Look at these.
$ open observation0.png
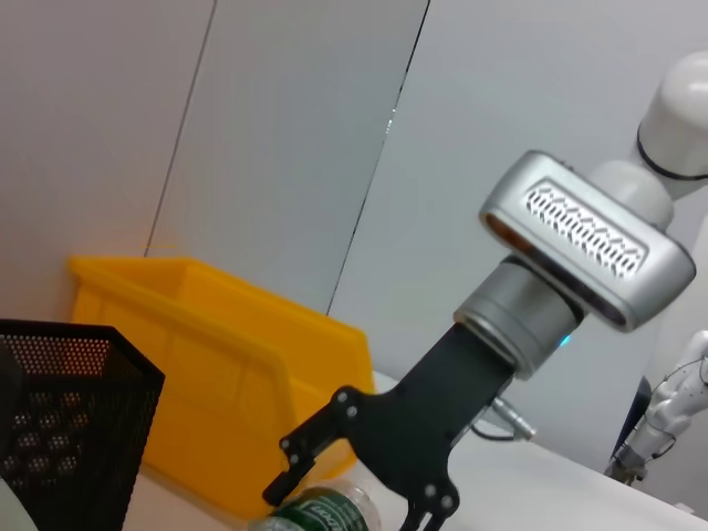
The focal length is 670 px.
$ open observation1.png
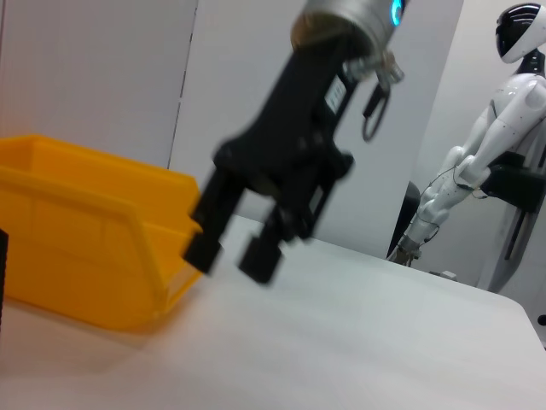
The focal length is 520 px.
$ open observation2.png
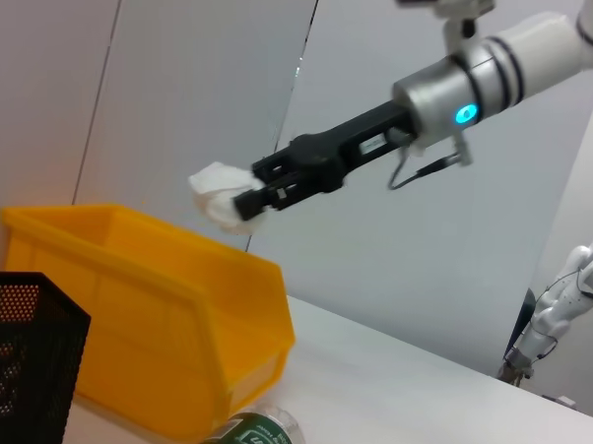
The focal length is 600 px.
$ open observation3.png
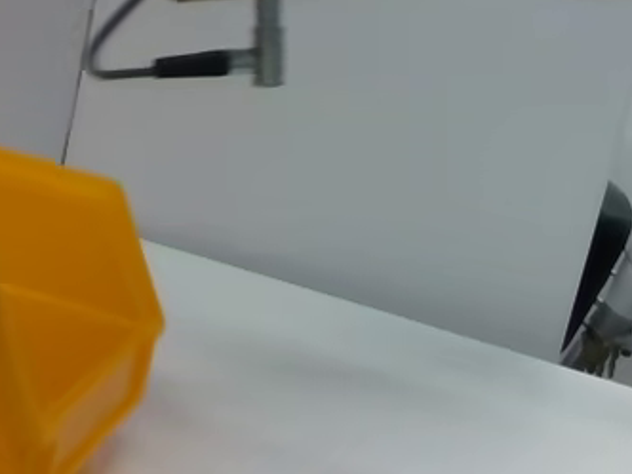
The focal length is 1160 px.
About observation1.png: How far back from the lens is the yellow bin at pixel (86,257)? approximately 16.7 inches
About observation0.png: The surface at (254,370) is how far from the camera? approximately 17.4 inches
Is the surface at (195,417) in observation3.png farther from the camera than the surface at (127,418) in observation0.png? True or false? true
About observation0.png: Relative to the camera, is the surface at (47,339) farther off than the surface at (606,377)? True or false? false
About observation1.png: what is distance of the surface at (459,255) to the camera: approximately 96.6 inches
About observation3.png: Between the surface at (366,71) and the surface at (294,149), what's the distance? approximately 3.1 inches
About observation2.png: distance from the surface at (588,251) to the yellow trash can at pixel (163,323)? approximately 76.5 inches
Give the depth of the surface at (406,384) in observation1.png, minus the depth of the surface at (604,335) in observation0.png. -13.8 inches
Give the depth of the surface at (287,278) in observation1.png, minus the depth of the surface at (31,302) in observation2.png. 10.4 inches
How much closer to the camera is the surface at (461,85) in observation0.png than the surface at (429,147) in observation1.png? 61.9 inches
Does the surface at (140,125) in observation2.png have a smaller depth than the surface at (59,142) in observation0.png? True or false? false
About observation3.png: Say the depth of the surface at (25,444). approximately 16.1 inches
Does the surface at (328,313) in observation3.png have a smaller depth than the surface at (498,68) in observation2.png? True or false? false
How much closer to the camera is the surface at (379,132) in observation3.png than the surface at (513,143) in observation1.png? 40.4 inches
